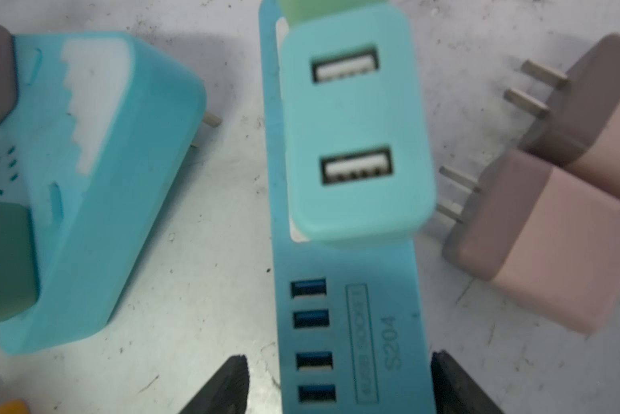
With a depth crop keeping only points farther than some threshold, which of the teal plug or the blue power strip could be kept while the other is removed?
=> The blue power strip
Compared with the teal plug, does the blue power strip need the focus ring turned more toward infinity?
=> Yes
If you slide a sheet of paper up over the printed photo from its bottom edge, which of the blue power strip or the teal plug gets hidden first?
=> The blue power strip
